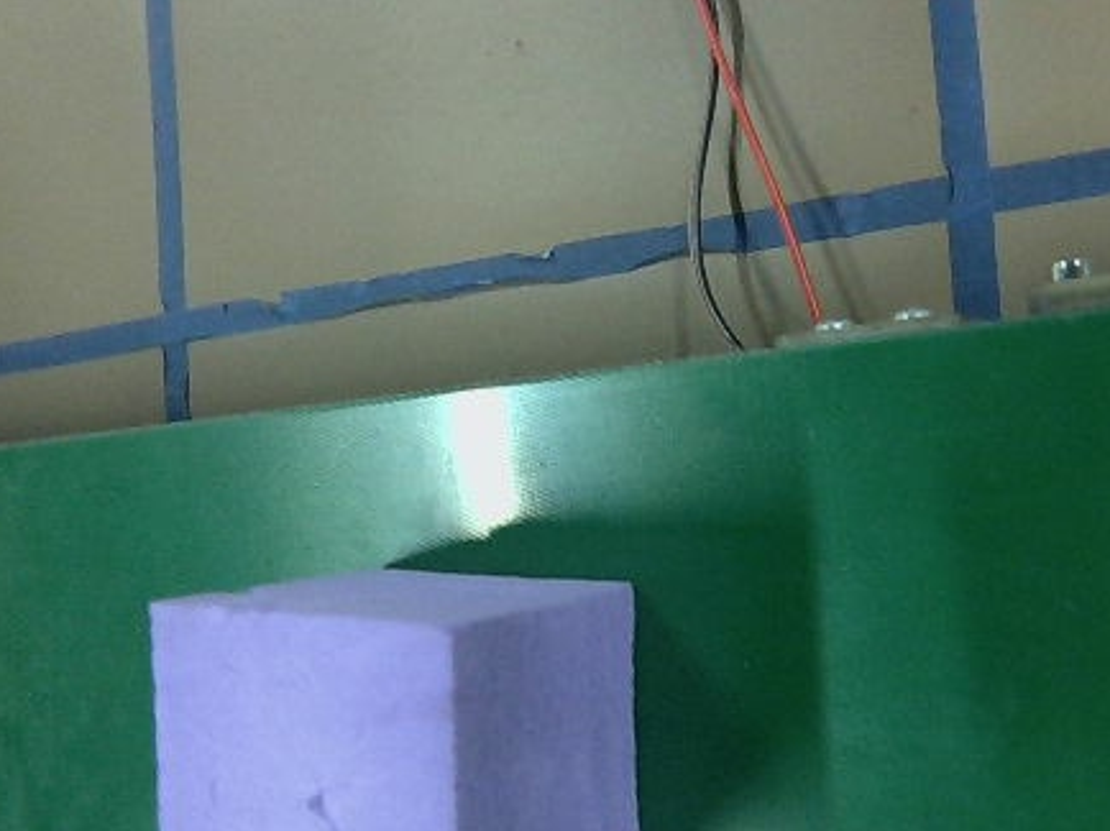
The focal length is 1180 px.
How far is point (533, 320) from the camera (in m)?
0.311
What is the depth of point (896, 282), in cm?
27.3
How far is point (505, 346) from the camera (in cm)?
31.4
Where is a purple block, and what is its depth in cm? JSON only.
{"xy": [405, 737], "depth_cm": 18.0}
